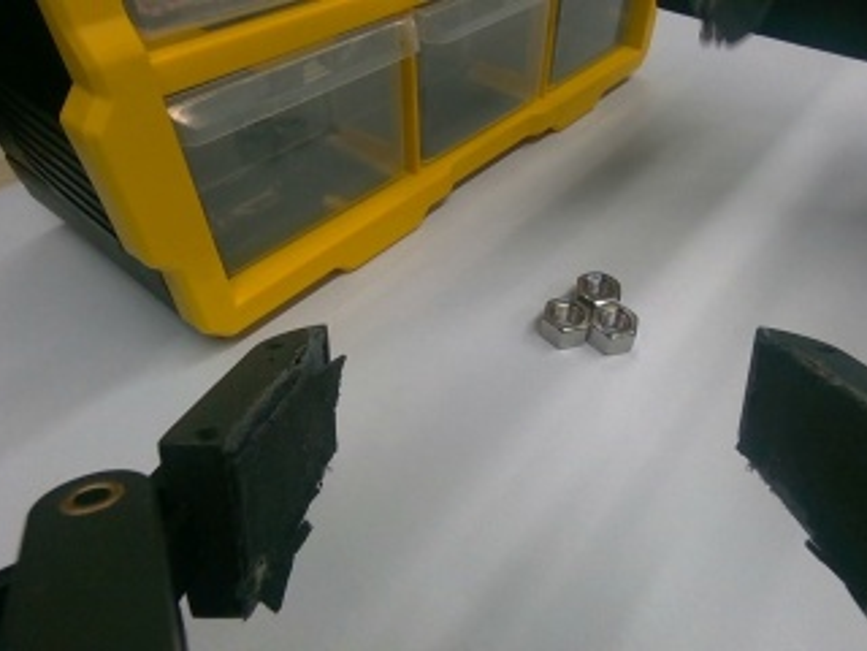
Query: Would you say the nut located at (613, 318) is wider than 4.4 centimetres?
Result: nope
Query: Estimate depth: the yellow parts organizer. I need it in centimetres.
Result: 23.3 centimetres
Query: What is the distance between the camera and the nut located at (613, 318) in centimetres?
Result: 26.6 centimetres
